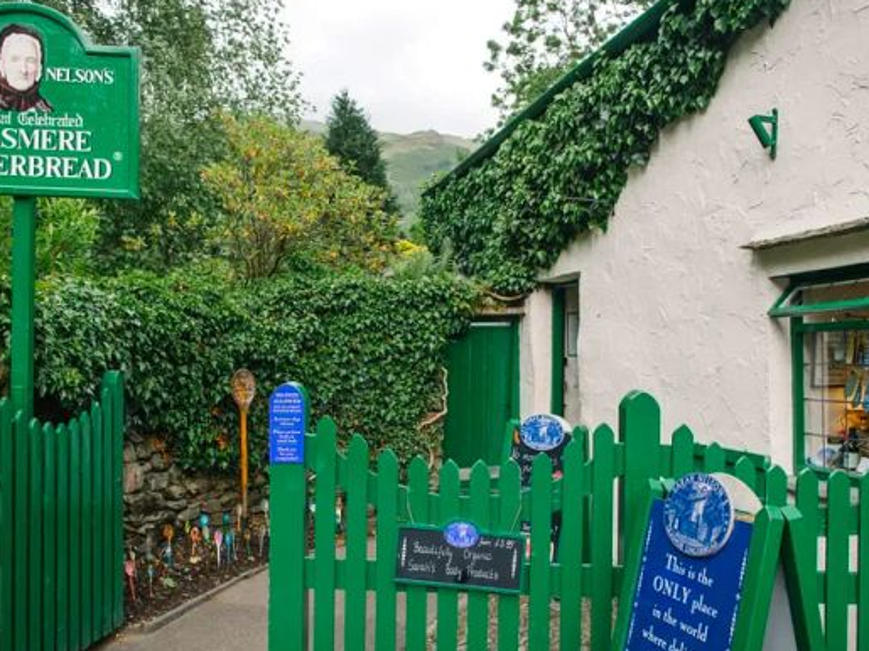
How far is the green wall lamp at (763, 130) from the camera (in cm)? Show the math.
Edge pixels: (759, 113), (774, 159)
True span ~ 31.2 cm
Apparent span = sqrt((774 - 759)**2 + (159 - 113)**2) = 48 px
Focal length ~ 760 px
Distance = focal length * true span / apparent span = 760 * 31.2 / 48 = 494.0 cm
